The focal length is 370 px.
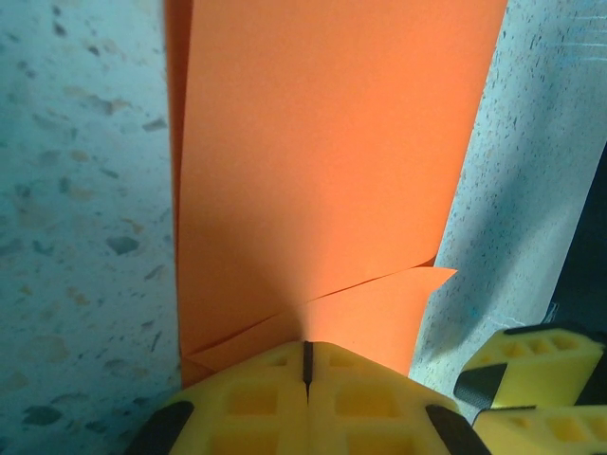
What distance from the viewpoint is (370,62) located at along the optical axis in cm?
7.9

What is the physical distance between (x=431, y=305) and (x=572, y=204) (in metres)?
0.34

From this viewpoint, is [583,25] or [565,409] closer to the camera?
[565,409]

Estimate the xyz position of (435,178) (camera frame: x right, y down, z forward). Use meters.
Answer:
(0.043, -0.016, 0.120)

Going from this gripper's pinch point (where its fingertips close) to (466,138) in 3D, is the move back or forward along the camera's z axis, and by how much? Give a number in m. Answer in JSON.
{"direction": "forward", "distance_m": 0.037}

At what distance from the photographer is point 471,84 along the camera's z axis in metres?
0.12

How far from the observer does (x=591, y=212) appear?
54.2cm

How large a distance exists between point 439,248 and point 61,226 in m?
0.13

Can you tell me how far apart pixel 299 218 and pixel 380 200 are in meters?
0.03

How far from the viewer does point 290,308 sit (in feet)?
0.28

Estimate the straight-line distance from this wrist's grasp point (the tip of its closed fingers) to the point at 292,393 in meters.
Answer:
0.03

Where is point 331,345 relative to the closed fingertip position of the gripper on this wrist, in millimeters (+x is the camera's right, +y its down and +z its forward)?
(5, -7, -7)

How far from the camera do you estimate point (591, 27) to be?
0.22 meters

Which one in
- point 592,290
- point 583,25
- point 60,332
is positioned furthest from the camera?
point 592,290

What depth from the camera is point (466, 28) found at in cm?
10.4

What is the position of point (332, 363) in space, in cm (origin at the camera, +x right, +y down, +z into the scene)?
(0.6, 2.9, 7.8)

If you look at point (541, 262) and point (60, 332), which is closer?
point (60, 332)

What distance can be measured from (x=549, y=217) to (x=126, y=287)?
0.35 metres

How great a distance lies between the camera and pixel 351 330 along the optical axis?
0.11 meters

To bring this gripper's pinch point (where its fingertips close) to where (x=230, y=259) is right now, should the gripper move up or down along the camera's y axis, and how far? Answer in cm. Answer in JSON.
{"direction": "up", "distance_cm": 2.8}

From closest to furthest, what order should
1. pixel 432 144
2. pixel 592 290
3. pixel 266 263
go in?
pixel 266 263 < pixel 432 144 < pixel 592 290

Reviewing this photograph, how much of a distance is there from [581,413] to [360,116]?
0.14 meters

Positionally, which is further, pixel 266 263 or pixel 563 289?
pixel 563 289

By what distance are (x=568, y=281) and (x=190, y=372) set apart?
68.0 centimetres

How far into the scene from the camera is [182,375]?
0.225 feet

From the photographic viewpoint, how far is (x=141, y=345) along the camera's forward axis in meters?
0.06

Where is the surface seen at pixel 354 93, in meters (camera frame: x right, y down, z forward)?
(0.011, -0.029, 0.079)
